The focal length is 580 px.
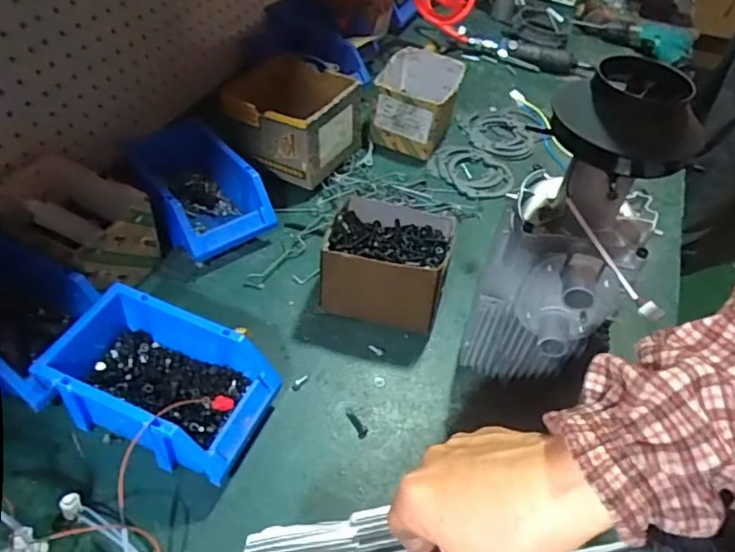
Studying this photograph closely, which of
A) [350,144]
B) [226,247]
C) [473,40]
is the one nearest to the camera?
[226,247]

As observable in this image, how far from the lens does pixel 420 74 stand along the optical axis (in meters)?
0.949

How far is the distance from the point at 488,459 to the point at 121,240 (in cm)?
46.0

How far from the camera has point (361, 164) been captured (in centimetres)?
85.8

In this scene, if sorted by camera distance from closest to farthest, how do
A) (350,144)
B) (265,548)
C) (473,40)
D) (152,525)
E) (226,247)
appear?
1. (265,548)
2. (152,525)
3. (226,247)
4. (350,144)
5. (473,40)

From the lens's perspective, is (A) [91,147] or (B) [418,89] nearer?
(A) [91,147]

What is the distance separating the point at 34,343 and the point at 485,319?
45.6 centimetres

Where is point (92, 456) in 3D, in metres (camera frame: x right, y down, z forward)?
(-0.246, 0.162, 0.521)

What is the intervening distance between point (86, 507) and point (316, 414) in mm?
213

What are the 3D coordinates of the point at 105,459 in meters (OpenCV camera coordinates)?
(-0.233, 0.163, 0.518)

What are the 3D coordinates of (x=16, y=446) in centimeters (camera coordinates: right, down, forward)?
(-31.4, 15.3, 52.1)

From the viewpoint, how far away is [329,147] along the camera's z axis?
78.2 centimetres

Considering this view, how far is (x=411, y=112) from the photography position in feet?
2.822

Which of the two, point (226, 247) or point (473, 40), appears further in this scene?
point (473, 40)

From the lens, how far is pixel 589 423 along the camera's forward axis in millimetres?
268

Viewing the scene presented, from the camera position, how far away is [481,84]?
1.114 meters

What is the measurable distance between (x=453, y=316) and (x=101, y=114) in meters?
0.506

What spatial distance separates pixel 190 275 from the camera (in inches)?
26.87

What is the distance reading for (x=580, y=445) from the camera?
257 mm

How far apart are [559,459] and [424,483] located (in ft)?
0.223

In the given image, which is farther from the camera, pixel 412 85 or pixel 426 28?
pixel 426 28

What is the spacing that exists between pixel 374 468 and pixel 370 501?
0.032m

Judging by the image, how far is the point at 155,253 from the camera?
0.669 metres
